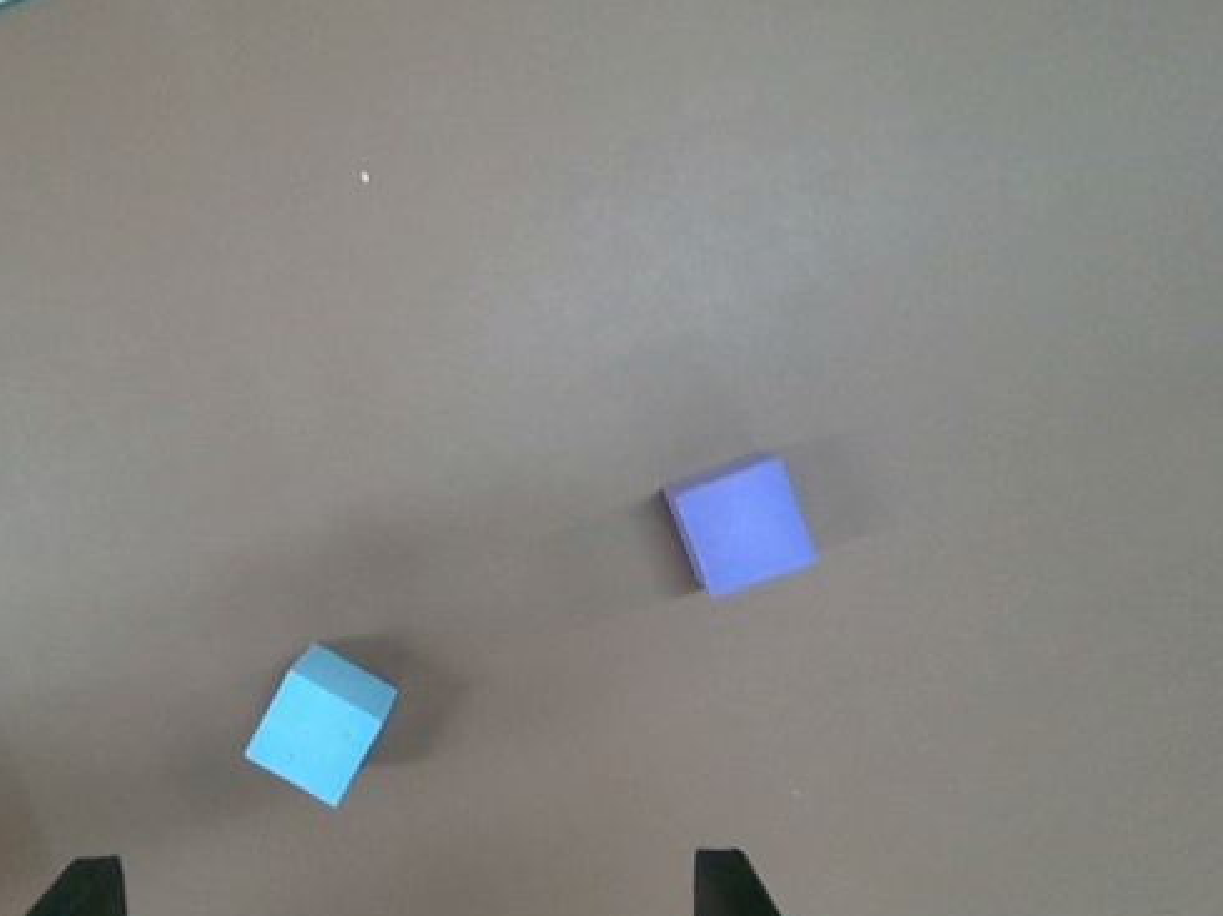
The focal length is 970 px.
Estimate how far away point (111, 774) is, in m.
0.625
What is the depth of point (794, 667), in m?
0.582
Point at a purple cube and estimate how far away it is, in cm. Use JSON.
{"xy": [737, 515], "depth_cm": 51.1}
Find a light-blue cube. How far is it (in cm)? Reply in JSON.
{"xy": [323, 725], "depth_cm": 54.5}
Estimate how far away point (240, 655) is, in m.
0.607
